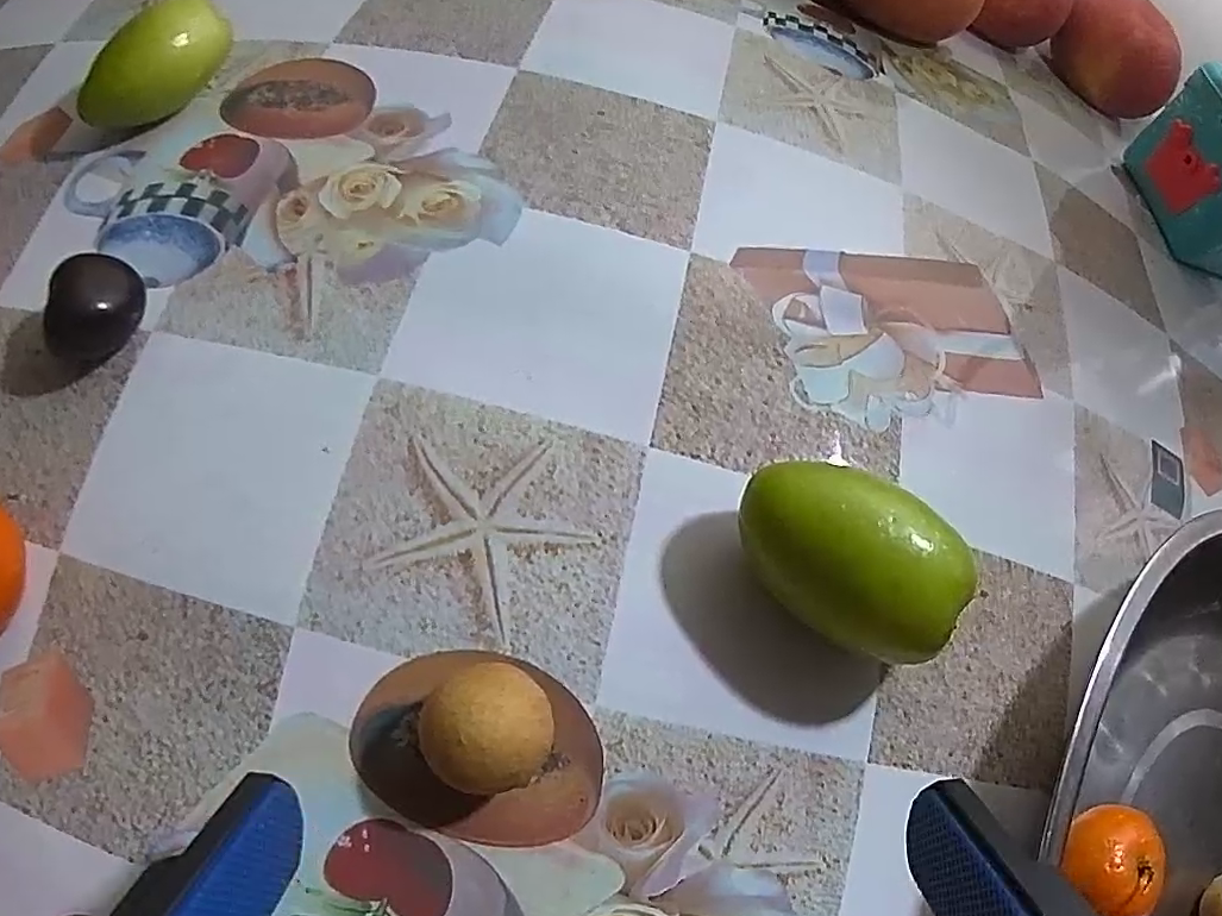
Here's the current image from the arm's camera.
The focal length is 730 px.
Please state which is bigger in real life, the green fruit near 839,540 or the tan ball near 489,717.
the green fruit
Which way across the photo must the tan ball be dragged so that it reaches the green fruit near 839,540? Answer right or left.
right
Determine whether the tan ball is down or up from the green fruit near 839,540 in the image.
down
